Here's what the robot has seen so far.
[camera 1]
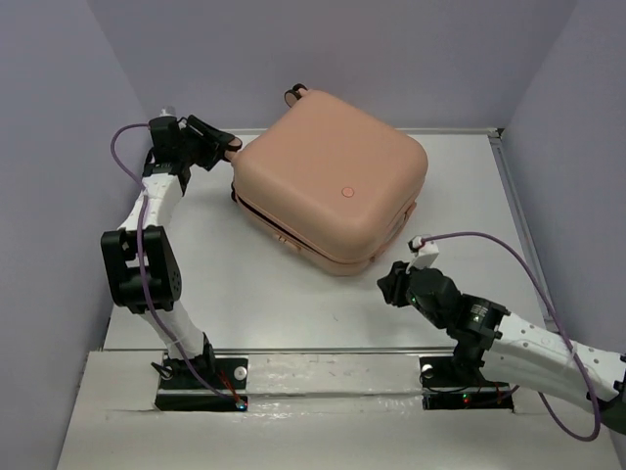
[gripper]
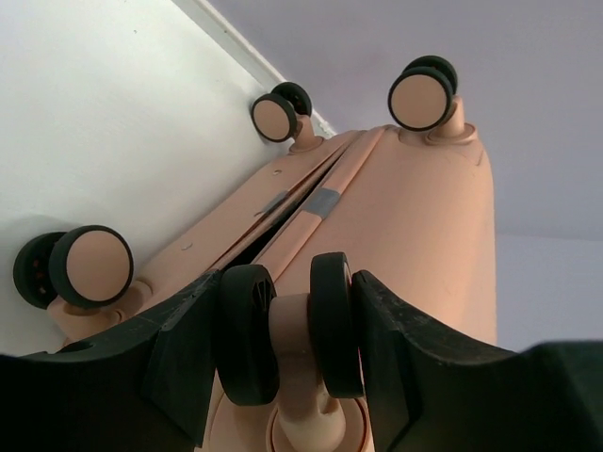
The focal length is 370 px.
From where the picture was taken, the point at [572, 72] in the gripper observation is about 37 cm away.
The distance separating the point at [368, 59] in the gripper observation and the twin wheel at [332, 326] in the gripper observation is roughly 37 cm.
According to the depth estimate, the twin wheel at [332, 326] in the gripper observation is 12 cm from the camera.
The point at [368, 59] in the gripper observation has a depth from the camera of 41 cm.
